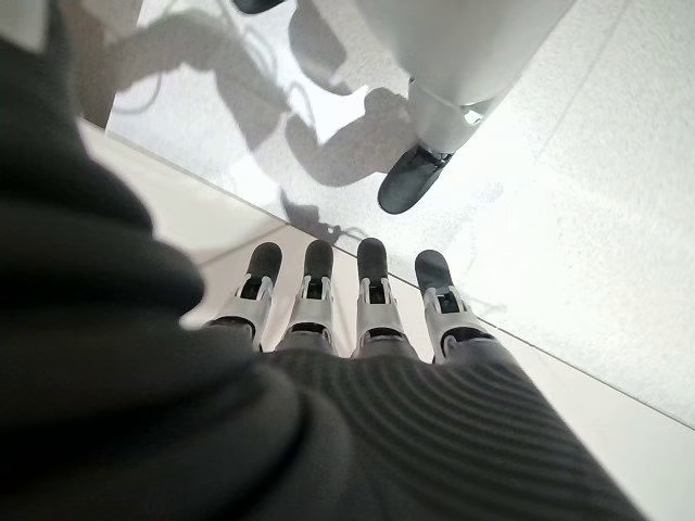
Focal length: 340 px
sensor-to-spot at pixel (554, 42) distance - 0.496 m
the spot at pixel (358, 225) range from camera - 0.560 m
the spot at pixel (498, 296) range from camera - 0.549 m
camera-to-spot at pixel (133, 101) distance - 0.587 m
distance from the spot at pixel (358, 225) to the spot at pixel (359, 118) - 0.170 m
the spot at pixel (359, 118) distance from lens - 0.545 m
